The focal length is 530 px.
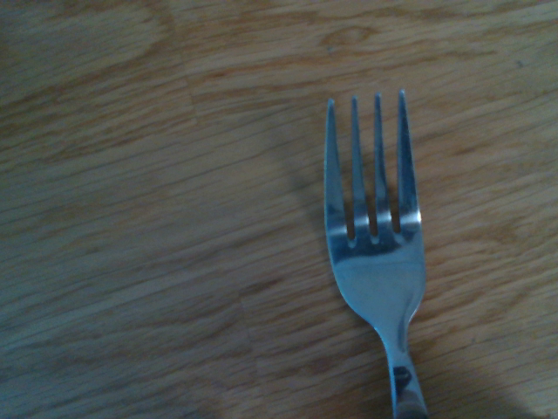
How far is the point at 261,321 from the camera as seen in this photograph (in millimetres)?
155

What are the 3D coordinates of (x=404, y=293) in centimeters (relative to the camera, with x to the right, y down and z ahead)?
(3.6, 2.6, 15.2)

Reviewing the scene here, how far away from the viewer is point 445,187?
16.2 centimetres

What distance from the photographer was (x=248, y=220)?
0.160 m

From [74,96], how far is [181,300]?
0.073 metres

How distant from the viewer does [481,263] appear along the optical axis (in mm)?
158

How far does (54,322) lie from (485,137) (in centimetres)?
14.0

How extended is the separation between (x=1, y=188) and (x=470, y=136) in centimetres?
14.4

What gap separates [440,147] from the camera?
0.164 meters

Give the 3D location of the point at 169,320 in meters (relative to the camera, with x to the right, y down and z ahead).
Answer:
(-0.032, 0.034, 0.155)

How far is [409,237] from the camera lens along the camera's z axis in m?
0.155

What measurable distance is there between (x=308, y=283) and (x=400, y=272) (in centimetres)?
2.7

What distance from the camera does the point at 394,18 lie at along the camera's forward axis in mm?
172

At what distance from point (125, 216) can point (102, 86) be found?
0.139 ft

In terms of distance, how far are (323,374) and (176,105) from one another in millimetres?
93

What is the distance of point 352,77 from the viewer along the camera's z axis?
0.168 meters

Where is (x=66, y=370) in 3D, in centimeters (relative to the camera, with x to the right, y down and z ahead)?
(-6.1, 4.8, 15.3)

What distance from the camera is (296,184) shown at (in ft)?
0.532
